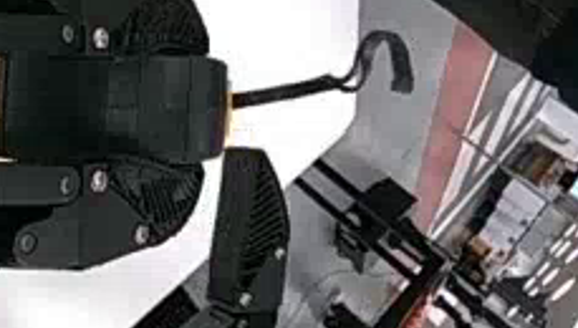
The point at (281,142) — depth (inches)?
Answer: About 30.2 inches.
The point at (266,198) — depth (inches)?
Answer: About 10.4 inches.
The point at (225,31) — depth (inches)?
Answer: About 20.7 inches.
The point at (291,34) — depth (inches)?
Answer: About 23.9 inches.
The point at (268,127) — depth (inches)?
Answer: About 28.0 inches.
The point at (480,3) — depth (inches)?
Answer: About 37.5 inches.
